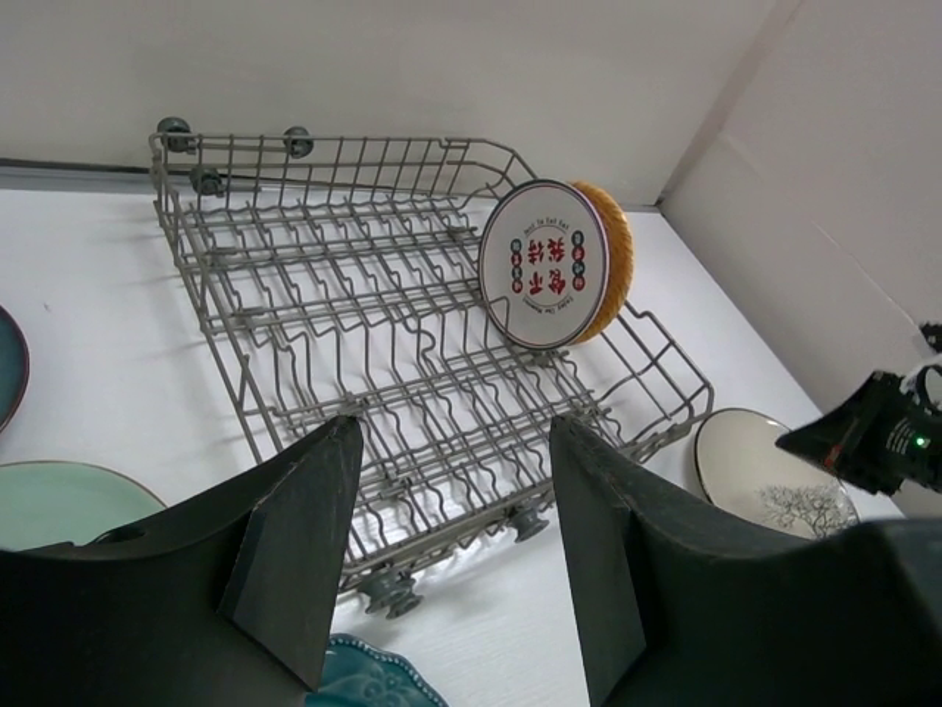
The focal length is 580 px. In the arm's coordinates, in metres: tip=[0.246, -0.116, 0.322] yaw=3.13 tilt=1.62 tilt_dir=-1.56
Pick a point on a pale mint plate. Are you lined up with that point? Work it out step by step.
Pale mint plate: at (59, 503)
Going straight down, the gripper lands at: (299, 694)
Offset right in the image ~ -0.180 m
Offset up in the image ~ 0.098 m
Image right, in the arm's axes = (cos(yaw), sin(yaw)) = (cos(3.13), sin(3.13)) = (-1.000, 0.012)
Image up, in the arm's axes = (-sin(yaw), cos(yaw)) = (-0.012, -1.000)
Move = offset right * image right + offset up * image up = -0.180 * (-1.000, 0.012) + 0.098 * (-0.012, -1.000) = (0.179, -0.100) m
Target = tip + move = (0.246, -0.116) + (0.179, -0.100) = (0.425, -0.216) m
Length of the move = sqrt(0.179**2 + (-0.100)**2) = 0.205 m
Lined up (within 0.02 m)? 0.205 >= 0.02, so no
